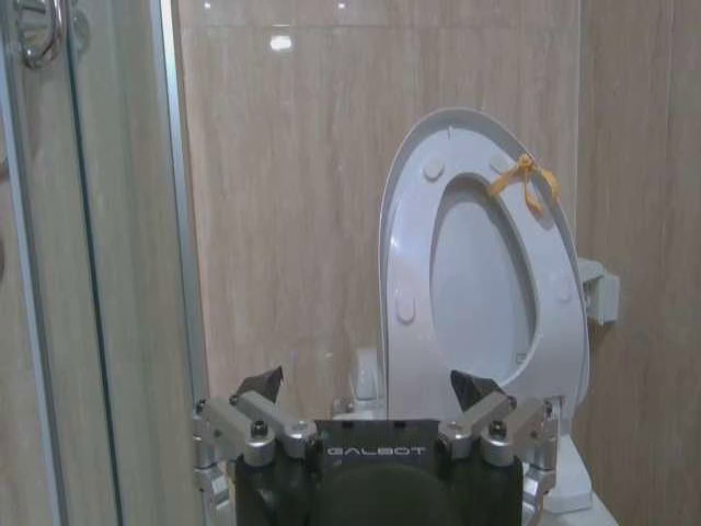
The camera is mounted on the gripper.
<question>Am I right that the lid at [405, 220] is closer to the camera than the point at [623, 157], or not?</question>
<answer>Yes</answer>
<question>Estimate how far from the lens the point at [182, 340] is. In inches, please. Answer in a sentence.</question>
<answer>Seen from the camera, the point at [182, 340] lies at a depth of 34.1 in.</answer>
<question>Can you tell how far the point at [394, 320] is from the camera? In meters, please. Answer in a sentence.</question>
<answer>The z-distance from the camera to the point at [394, 320] is 0.620 m.</answer>
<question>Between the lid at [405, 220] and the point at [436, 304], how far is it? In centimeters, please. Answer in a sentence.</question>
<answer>The point at [436, 304] and the lid at [405, 220] are 14.3 cm apart.</answer>
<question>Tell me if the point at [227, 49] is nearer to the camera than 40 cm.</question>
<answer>No</answer>
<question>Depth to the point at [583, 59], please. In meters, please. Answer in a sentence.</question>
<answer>The camera is separated from the point at [583, 59] by 0.994 m.</answer>
